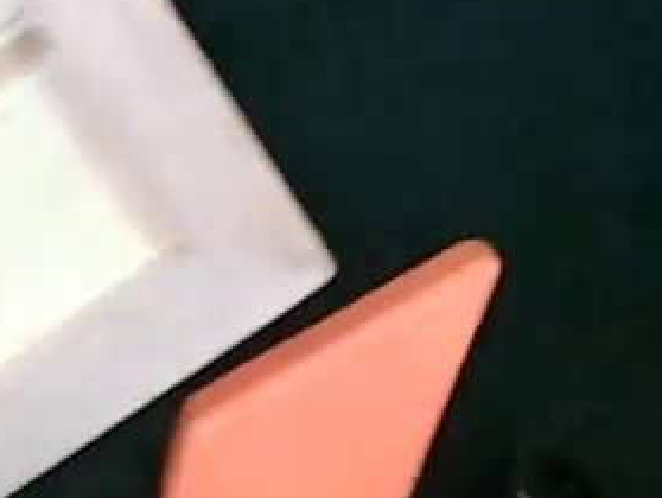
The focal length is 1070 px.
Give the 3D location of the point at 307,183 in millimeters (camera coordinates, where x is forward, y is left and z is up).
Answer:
(115, 3, 7)

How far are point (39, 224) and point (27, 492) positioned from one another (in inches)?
1.20

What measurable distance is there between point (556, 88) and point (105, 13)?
4.7 centimetres

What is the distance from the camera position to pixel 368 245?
0.388 ft

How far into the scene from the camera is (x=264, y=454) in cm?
11.7

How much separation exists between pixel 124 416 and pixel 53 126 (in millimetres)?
31

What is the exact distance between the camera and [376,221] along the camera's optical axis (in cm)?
11.8

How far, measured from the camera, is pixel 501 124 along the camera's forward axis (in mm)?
118

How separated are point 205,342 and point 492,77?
1.59 inches

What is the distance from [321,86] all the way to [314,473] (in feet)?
0.138

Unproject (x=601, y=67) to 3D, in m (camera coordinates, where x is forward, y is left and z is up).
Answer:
(0.119, -0.028, 0.019)

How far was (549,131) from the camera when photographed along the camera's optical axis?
119mm

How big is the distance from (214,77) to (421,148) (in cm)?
2.4

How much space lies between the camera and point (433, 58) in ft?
0.376

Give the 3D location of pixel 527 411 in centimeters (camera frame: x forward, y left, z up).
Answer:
(12.8, -2.3, -1.9)

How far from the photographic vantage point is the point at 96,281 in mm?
111

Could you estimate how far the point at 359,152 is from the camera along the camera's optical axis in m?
0.115

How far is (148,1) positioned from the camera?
0.103m
